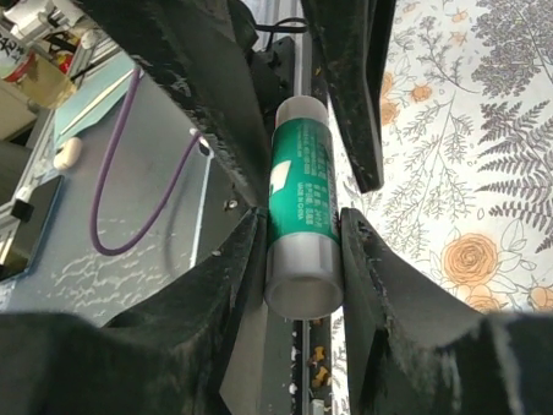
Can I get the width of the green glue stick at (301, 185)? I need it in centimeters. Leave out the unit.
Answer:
1.8
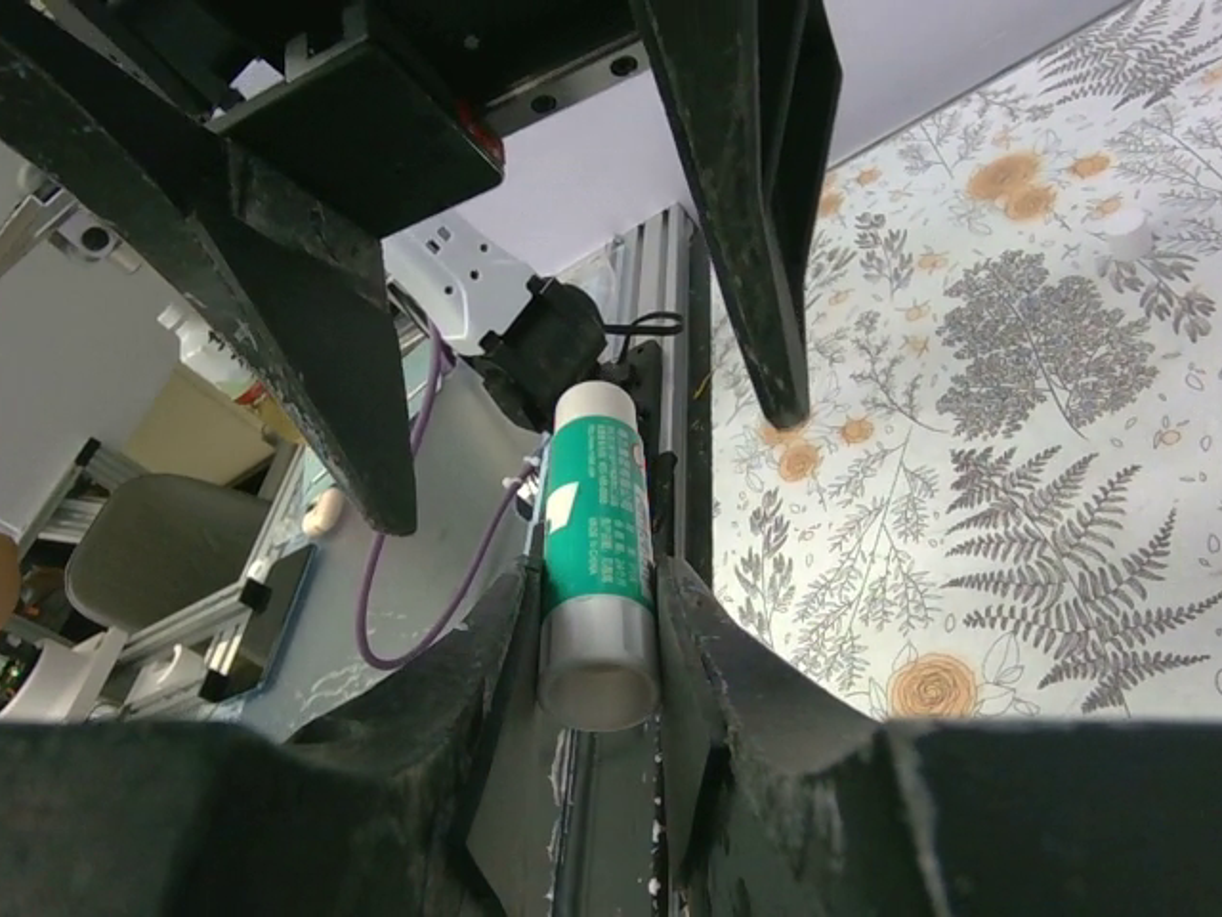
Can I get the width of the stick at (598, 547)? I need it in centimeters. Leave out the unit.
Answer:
1.9
